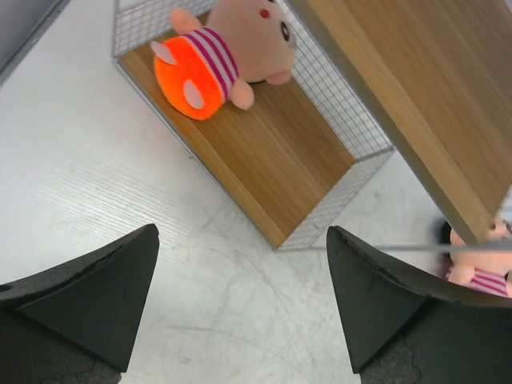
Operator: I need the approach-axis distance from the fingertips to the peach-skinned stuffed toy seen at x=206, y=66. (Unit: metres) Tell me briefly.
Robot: Roughly 0.213 m ahead of the tips.
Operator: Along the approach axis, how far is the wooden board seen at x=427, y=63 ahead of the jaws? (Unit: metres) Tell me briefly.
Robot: 0.099 m in the pointing direction.
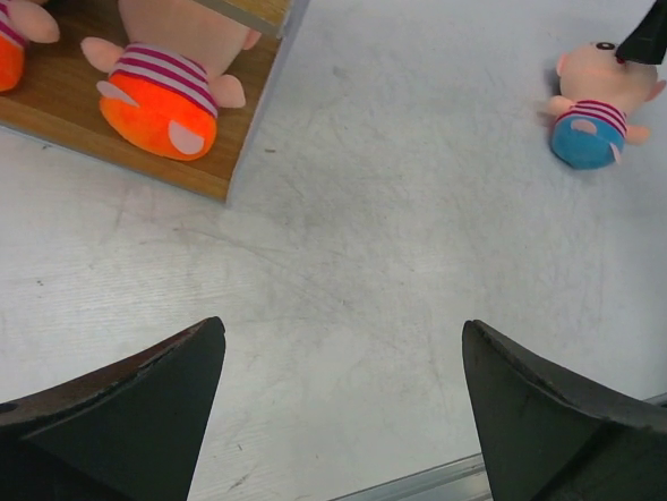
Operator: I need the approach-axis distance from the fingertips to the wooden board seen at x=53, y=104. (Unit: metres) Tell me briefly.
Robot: Roughly 0.261 m ahead of the tips.
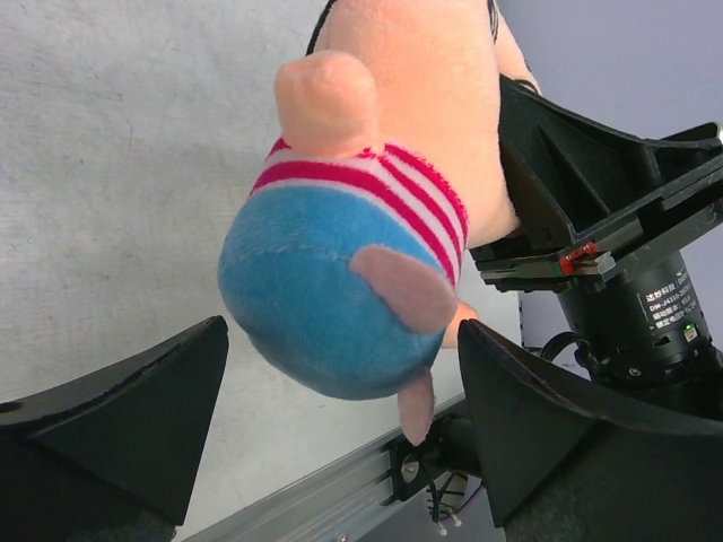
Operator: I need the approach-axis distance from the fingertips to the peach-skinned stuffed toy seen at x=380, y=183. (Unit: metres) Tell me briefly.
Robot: Roughly 0.011 m ahead of the tips.
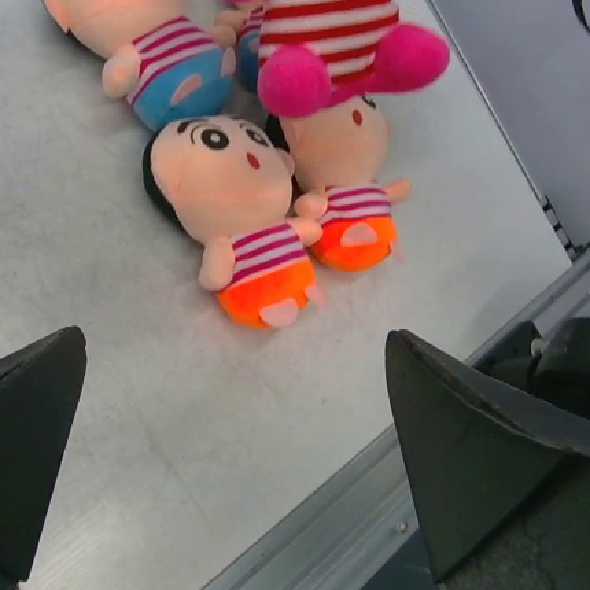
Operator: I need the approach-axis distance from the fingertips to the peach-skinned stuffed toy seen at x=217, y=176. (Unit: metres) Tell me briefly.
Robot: Roughly 0.215 m ahead of the tips.
